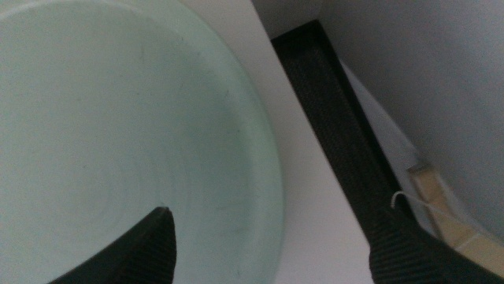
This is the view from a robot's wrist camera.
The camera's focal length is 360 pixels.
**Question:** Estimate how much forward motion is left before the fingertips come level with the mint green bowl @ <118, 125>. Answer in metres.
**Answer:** 0.058 metres

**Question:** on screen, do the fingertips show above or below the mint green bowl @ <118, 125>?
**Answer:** below

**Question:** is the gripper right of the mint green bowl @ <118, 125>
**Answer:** yes

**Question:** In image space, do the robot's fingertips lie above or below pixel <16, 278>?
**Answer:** above

